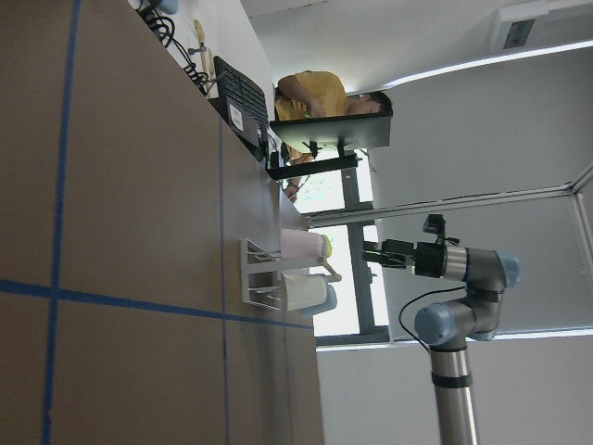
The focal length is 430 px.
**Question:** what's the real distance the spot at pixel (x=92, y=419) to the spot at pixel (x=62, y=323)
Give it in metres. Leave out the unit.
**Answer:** 0.104

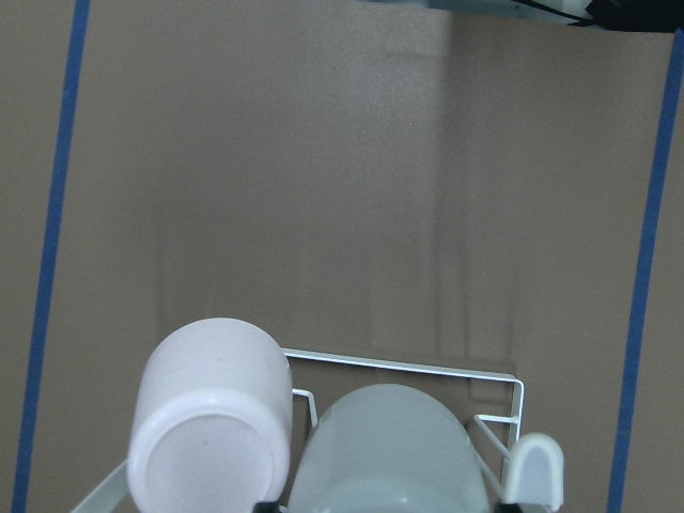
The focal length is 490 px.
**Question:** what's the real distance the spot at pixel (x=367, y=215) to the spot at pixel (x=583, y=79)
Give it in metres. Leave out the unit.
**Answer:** 0.171

